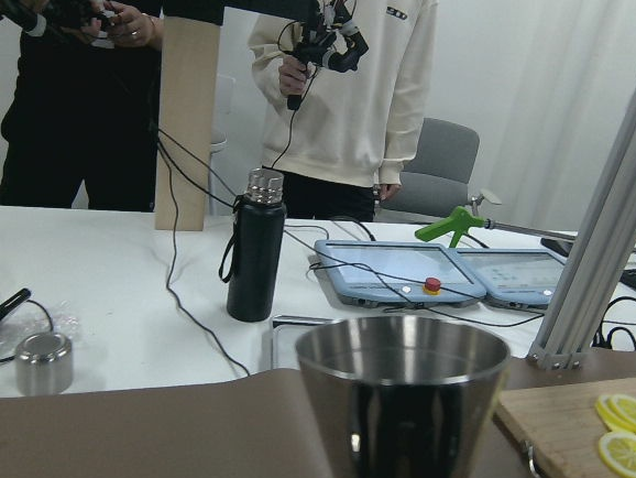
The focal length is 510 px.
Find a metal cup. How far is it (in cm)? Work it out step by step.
Pixel: (402, 389)
Opposite edges: (315, 413), (491, 413)
Apparent size = 491 − 315 = 176 px
Physical size ≈ 7.0 cm
Depth = focal length × physical size ÷ apparent size = 510 × 7.0 ÷ 176 = 20.3 cm
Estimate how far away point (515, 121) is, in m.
2.803
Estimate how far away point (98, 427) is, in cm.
41.6
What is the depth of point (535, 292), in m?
1.022
